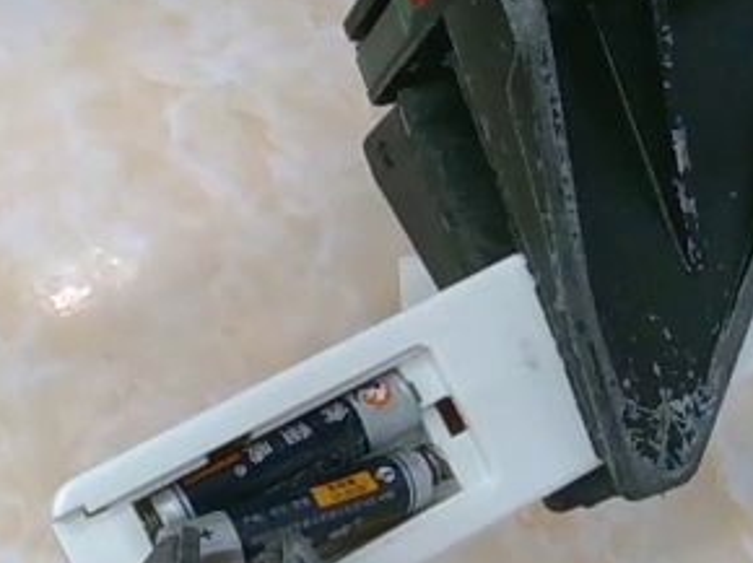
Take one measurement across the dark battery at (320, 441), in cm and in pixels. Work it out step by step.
True span: about 4.2 cm
Opposite edges: (159, 519), (417, 395)
Apparent span = sqrt((417 - 159)^2 + (519 - 395)^2) = 286 px
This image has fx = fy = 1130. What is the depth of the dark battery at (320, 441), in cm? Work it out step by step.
Depth = focal length * true span / apparent span = 1130 * 4.2 / 286 = 16.6 cm
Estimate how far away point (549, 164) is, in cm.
16.1
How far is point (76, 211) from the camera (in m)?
0.36
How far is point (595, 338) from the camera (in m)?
0.17
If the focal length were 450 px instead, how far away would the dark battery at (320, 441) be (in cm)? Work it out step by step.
Depth = focal length * true span / apparent span = 450 * 4.2 / 286 = 6.6 cm
